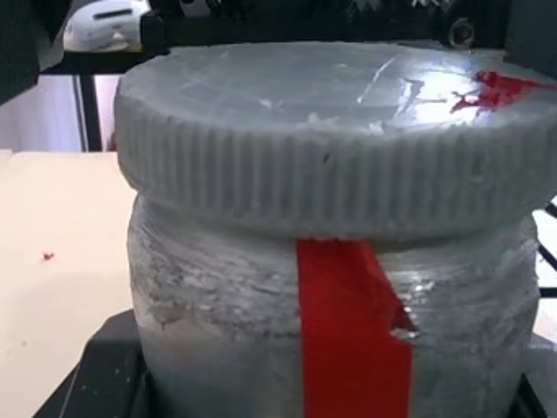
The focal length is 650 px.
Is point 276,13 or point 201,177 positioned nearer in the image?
point 201,177

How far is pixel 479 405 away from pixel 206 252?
0.102ft

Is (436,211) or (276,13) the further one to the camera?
(276,13)

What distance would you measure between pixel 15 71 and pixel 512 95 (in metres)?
0.067

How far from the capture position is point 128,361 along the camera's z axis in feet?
0.232

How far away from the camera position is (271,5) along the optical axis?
12.1 cm

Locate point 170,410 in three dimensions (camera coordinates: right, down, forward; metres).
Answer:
(-0.012, 0.022, 0.068)

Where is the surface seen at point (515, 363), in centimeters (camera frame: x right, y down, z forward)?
(2.4, 1.6, 6.5)

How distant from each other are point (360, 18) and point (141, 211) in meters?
0.071

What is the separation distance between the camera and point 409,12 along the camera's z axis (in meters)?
0.119

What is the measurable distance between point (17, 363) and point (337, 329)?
0.302m

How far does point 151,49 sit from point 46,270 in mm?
319

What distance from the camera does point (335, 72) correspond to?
0.228 ft

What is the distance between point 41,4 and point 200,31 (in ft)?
0.104

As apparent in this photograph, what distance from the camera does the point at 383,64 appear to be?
74 millimetres

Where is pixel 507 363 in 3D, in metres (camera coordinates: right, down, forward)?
(0.023, 0.015, 0.063)

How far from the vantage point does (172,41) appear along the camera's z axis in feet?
0.405

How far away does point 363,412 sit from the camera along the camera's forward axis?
0.059 meters

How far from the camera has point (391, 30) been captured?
12.0 cm

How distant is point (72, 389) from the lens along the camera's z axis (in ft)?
0.221
